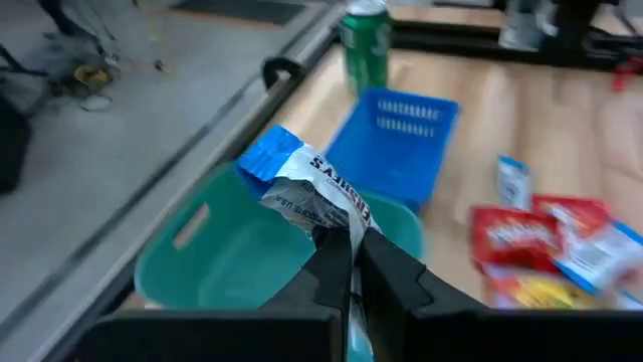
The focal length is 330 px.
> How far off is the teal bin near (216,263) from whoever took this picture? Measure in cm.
About 32.4 cm
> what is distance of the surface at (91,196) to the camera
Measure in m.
About 1.627 m
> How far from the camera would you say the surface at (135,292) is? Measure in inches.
About 12.8 in
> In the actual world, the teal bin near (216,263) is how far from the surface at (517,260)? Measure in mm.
About 281 mm
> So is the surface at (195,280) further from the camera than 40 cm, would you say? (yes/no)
No
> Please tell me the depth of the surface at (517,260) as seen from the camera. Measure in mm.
About 283 mm
